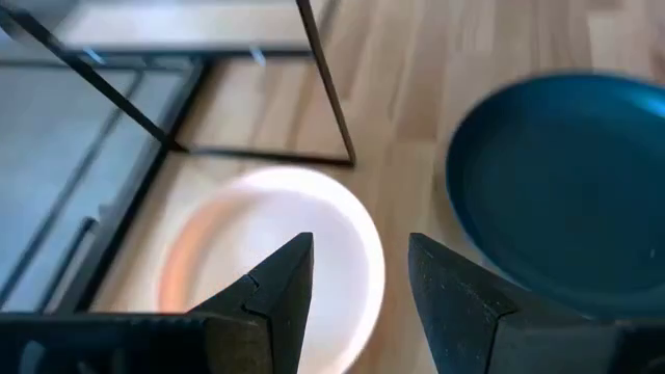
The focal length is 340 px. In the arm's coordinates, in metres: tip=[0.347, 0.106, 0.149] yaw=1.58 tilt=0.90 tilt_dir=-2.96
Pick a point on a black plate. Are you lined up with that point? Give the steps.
Black plate: at (555, 162)
Where the gripper would land if it went straight down: (398, 326)
Offset right in the image ~ 0.137 m
Offset up in the image ~ 0.117 m
Image right, in the arm's axes = (cos(yaw), sin(yaw)) = (cos(1.58), sin(1.58)) = (-0.009, 1.000)
Image up, in the arm's axes = (-sin(yaw), cos(yaw)) = (-1.000, -0.009)
Move = offset right * image right + offset up * image up = 0.137 * (-0.009, 1.000) + 0.117 * (-1.000, -0.009) = (-0.118, 0.136) m
New position = tip + move = (0.347, 0.106) + (-0.118, 0.136) = (0.229, 0.242) m
Length of the move = sqrt((-0.118)**2 + 0.136**2) = 0.180 m
Lined up (within 0.02 m)? 0.180 >= 0.02, so no
